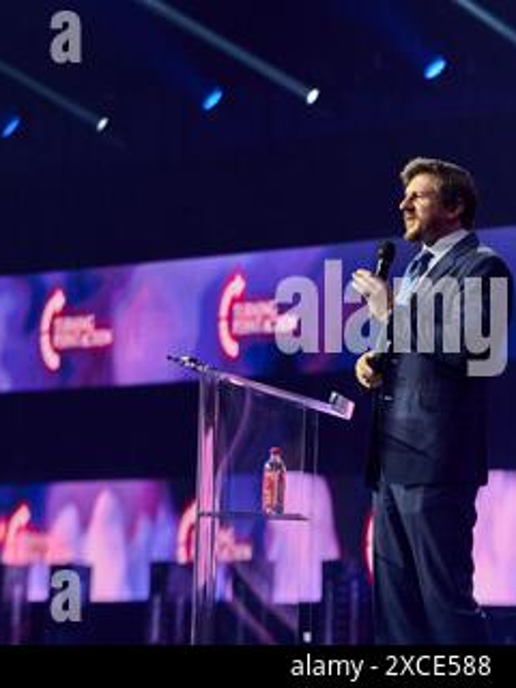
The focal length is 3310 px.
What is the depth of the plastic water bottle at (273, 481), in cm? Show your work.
Opposite edges: (275, 446), (271, 516)
Actual span ≈ 17.6 cm
Apparent span = √((275 − 271)² + (516 − 446)²) = 70 px
Depth = focal length × actual span ÷ apparent span = 3310 × 17.6 ÷ 70 = 832.2 cm
